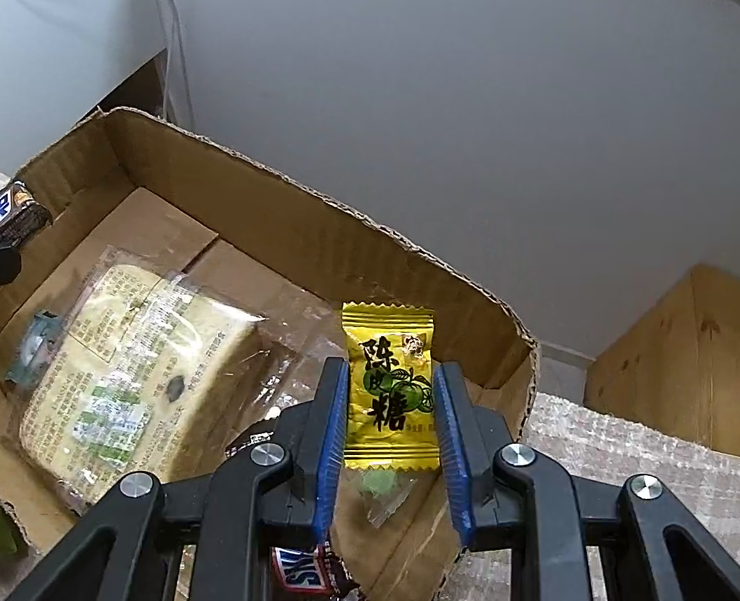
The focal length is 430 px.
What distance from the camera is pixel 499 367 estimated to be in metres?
0.17

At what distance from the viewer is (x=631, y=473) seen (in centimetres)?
17.5

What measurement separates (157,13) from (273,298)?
0.62m

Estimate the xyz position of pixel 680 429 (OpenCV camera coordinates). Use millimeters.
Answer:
(436, 195, 477)

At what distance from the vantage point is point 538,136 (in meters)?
0.51

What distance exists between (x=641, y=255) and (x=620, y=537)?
0.68m

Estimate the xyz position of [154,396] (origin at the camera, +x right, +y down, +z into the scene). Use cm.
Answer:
(-8.4, 3.9, 15.1)

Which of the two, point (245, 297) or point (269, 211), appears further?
point (245, 297)

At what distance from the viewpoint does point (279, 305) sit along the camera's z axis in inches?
8.22

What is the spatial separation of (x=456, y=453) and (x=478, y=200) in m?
0.61

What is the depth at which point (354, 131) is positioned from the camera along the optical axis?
0.62m

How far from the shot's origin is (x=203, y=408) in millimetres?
155

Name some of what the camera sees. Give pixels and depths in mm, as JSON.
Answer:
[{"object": "yellow candy packet", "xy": [389, 381], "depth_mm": 117}, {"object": "wooden side table", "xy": [692, 353], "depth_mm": 511}]

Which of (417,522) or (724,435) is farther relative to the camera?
(724,435)

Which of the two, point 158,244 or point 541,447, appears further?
point 158,244

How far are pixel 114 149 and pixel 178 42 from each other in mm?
510

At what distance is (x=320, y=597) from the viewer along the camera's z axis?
13.2 cm

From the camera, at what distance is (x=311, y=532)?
6.7cm
